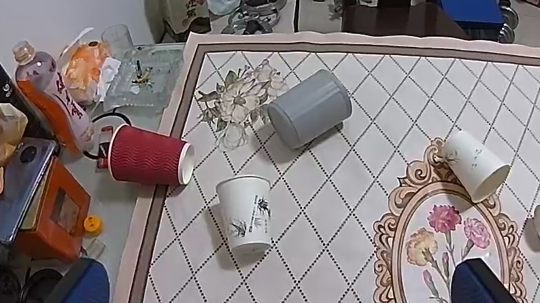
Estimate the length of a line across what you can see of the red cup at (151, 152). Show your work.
Actual span ≈ 7.6 cm
Edge pixels: (147, 184), (155, 132)
Span in the image = √((155 - 147)² + (184 - 132)²) = 53 px
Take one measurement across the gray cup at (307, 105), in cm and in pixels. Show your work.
Actual span ≈ 7.8 cm
Edge pixels: (296, 86), (324, 131)
Span in the image = √((324 - 296)² + (131 - 86)²) = 53 px
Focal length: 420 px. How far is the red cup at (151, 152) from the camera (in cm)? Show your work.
Distance = focal length × actual span / span in the image = 420 × 7.6 / 53 = 60.2 cm
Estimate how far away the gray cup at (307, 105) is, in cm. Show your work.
Distance = focal length × actual span / span in the image = 420 × 7.8 / 53 = 61.8 cm
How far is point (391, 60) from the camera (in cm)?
73.8
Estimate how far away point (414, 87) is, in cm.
69.5
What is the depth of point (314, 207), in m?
0.580
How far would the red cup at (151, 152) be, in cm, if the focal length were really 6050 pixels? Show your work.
Distance = focal length × actual span / span in the image = 6050 × 7.6 / 53 = 867.5 cm
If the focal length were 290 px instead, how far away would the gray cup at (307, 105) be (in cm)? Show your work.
Distance = focal length × actual span / span in the image = 290 × 7.8 / 53 = 42.7 cm
